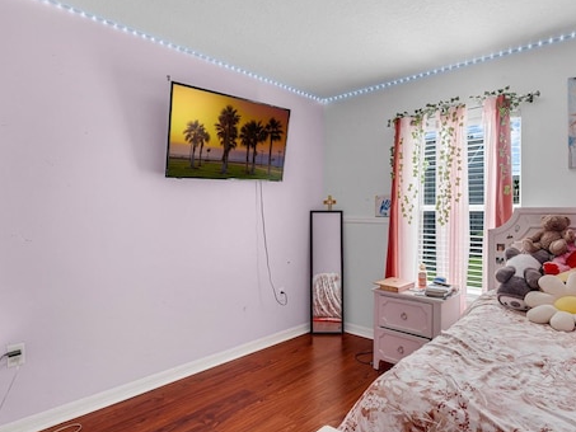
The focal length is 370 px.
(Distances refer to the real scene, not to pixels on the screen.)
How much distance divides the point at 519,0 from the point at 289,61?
1.66 meters

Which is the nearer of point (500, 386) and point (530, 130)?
point (500, 386)

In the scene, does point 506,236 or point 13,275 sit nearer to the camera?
point 13,275

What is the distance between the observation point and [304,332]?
3920 mm

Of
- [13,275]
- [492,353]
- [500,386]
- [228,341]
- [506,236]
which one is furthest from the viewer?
[228,341]

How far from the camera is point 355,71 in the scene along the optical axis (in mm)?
3278

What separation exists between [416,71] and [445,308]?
2.06 metres

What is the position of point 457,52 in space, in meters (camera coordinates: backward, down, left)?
(-2.85, -1.29, -1.34)

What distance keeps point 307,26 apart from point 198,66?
1.01m

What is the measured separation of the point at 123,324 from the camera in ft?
8.55

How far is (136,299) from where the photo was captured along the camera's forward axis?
105 inches

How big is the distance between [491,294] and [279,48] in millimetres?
2384

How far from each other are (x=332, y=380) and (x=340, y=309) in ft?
3.62

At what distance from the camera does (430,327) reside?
9.14 ft

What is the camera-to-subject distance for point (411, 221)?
3431 mm

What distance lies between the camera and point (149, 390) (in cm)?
270

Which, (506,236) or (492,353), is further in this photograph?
(506,236)

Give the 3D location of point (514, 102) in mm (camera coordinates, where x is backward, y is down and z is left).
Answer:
(-2809, -888, -1767)

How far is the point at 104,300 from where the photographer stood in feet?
8.25

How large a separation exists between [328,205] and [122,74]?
7.65 feet

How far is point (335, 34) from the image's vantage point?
2587 millimetres

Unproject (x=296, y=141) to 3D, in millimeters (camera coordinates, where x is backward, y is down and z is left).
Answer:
(-3833, -780, -96)

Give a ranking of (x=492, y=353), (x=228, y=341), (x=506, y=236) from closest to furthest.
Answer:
(x=492, y=353) → (x=506, y=236) → (x=228, y=341)
